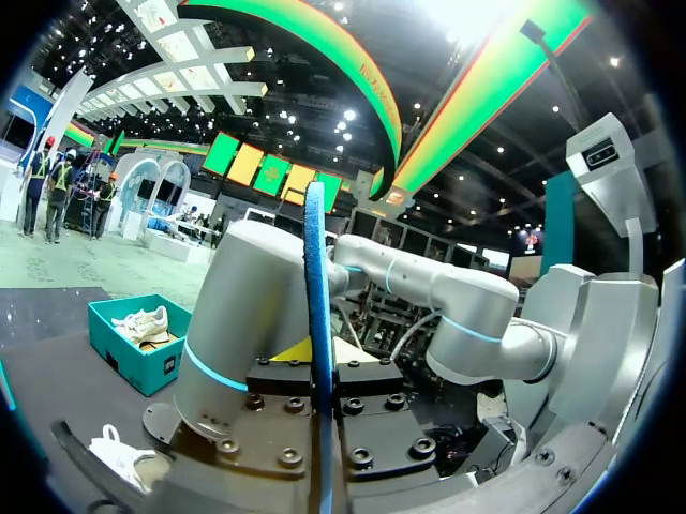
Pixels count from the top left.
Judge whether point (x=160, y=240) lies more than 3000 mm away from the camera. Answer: yes
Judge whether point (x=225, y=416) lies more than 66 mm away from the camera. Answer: yes
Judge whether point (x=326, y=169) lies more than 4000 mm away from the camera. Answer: yes
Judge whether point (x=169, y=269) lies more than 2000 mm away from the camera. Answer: yes
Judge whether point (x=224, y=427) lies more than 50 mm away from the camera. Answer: yes
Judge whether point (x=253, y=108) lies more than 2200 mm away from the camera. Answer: yes
